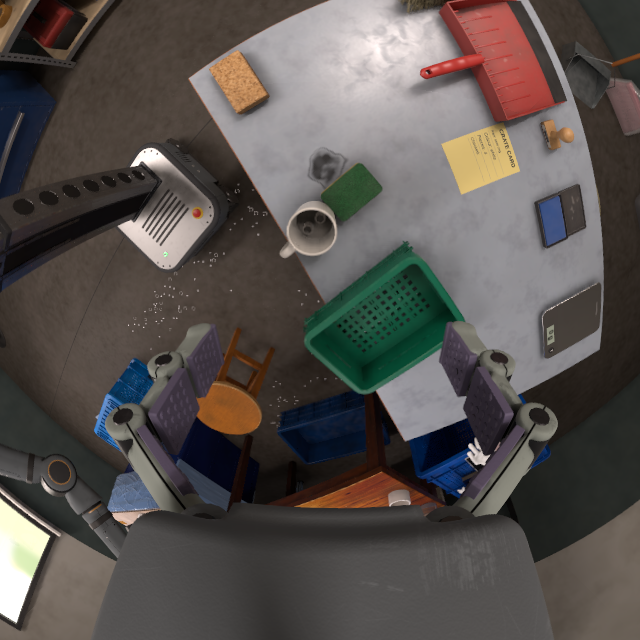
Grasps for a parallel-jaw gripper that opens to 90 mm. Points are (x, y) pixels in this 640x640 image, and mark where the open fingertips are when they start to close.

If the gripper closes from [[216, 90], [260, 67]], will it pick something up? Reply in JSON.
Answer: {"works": true}

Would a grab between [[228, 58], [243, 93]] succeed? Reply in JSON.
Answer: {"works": false, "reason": "finger_hits_object"}

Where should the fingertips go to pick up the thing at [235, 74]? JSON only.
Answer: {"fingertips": [[221, 95], [261, 70]]}

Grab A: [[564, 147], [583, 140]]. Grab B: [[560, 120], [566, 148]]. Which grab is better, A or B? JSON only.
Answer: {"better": "B", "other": "slips"}

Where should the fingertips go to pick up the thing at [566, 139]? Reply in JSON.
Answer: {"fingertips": [[558, 118], [566, 150]]}

